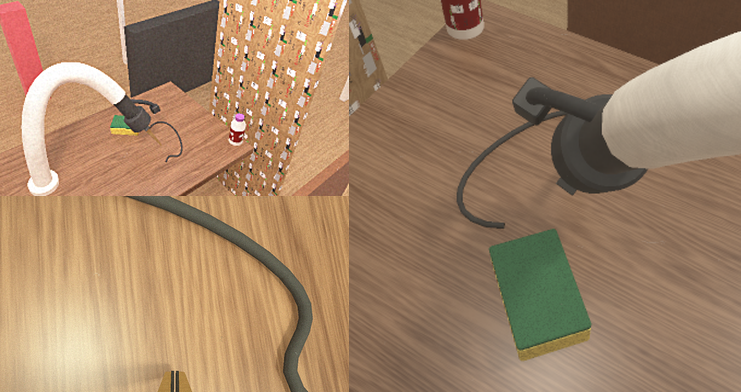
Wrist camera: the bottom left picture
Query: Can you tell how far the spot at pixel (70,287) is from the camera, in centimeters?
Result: 12.3 centimeters
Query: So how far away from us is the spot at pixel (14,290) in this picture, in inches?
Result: 4.6 inches
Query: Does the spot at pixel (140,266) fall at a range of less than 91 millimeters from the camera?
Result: No
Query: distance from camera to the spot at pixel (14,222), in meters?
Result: 0.122 meters
